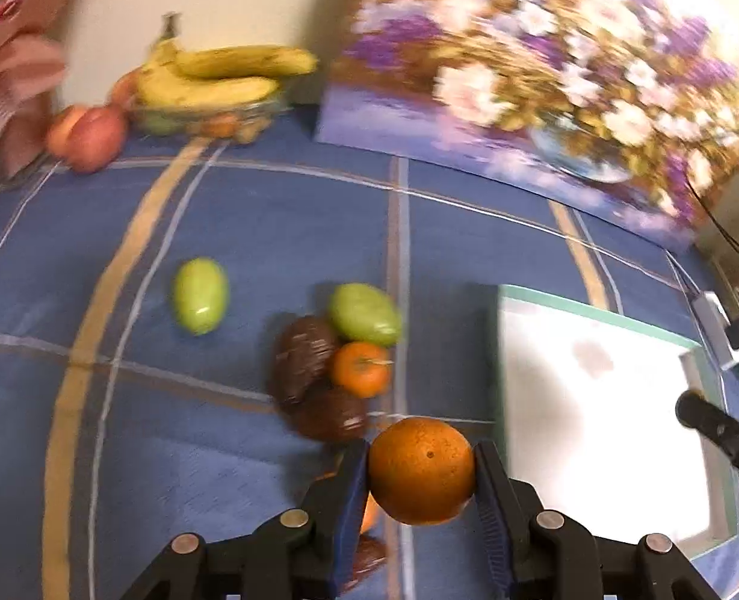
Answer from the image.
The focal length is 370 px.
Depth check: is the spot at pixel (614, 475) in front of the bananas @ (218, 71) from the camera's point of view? Yes
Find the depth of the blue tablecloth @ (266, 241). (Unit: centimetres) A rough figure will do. 29 centimetres
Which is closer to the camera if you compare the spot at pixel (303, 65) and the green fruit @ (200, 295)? The green fruit @ (200, 295)
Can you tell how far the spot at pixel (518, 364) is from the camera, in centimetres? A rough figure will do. 27 centimetres
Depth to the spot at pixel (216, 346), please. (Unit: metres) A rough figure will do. 0.23 metres
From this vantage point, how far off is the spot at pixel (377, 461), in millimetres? 98 millimetres
